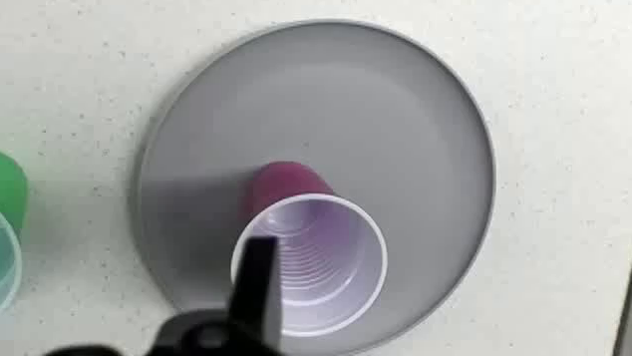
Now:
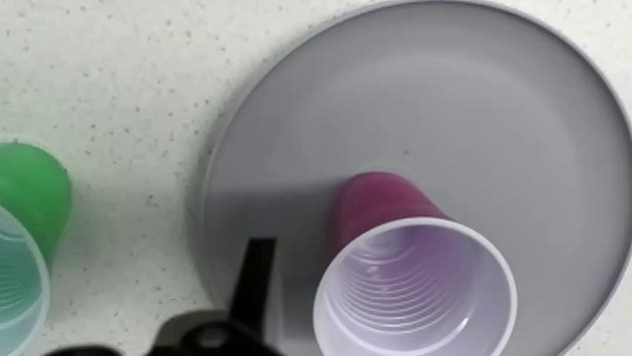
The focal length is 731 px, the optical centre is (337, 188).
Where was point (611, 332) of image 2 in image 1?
[482, 285]
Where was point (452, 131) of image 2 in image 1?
[343, 126]
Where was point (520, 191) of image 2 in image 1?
[401, 173]
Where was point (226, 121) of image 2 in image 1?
[157, 123]
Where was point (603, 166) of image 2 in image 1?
[466, 150]
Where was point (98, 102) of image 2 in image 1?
[48, 111]
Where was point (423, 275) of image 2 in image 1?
[323, 243]
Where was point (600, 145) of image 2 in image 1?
[462, 133]
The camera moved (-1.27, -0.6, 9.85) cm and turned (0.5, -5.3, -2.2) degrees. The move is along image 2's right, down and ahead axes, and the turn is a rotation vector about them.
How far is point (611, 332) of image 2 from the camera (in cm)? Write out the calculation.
Same point in image 1: (482, 285)
Lens distortion: small
With the camera's turn undone = (482, 285) rotated by (-0.5, 5.3, 2.2) degrees = (550, 301)
Shift in x = 550 - 611 = -61 px
Pixels from centre = 550 - 337 = 213 px
Depth = (focal length * move right - pixels from centre * move ahead) / shift = (731 * (-1.27) - 213 * 9.85) / (-61) = (-928.37 - 2098.05) / (-61) = -3026.42 / (-61) = 49.6 cm
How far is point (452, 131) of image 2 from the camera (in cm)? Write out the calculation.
Same point in image 1: (343, 126)
Lens distortion: small
With the camera's turn undone = (343, 126) rotated by (-0.5, 5.3, 2.2) degrees = (413, 134)
Shift in x = 413 - 452 = -39 px
Pixels from centre = 413 - 337 = 76 px
Depth = (focal length * move right - pixels from centre * move ahead) / shift = (731 * (-1.27) - 76 * 9.85) / (-39) = (-928.37 - 748.6) / (-39) = -1676.97 / (-39) = 43.0 cm
